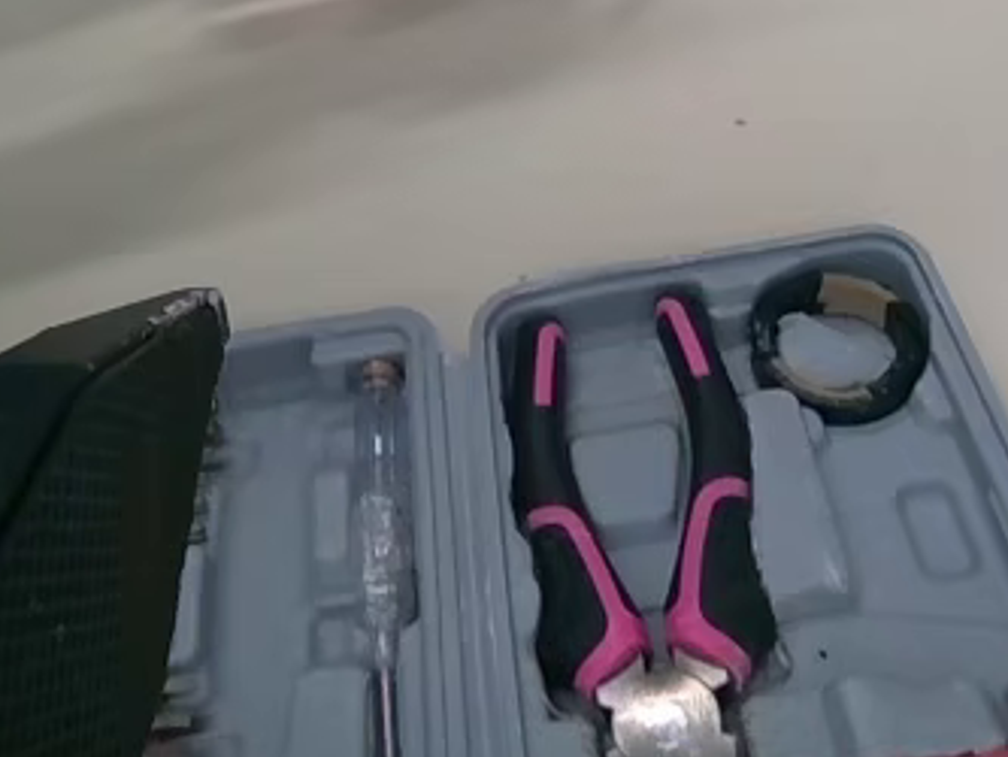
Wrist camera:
[INFO] the small black tape roll physical width: 0.043m.
[INFO] the grey tool case depth: 0.257m.
[INFO] the small black tape roll z-depth: 0.309m.
